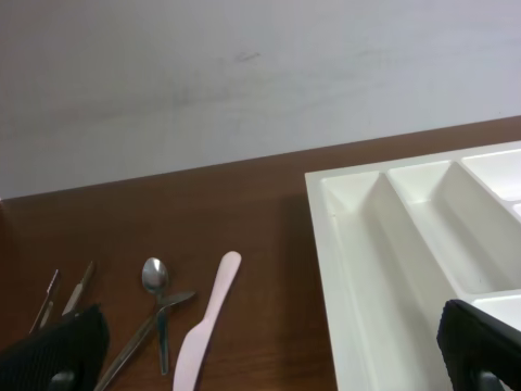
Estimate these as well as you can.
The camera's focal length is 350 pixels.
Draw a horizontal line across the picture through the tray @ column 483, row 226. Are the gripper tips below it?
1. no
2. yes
2.
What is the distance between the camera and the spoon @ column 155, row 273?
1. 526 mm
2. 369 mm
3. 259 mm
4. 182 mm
2.
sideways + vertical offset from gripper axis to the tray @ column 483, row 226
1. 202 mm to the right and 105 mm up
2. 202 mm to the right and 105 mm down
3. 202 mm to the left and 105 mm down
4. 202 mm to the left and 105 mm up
2.
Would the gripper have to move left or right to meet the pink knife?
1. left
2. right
1.
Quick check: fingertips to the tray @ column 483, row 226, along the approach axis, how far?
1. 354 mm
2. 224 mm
2.
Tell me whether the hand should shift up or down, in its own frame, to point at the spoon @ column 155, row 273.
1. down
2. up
1.
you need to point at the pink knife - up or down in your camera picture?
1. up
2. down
2.
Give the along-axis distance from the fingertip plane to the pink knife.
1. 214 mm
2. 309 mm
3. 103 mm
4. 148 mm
4.
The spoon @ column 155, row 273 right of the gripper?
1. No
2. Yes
1.
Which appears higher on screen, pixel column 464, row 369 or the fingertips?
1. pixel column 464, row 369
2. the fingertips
2.
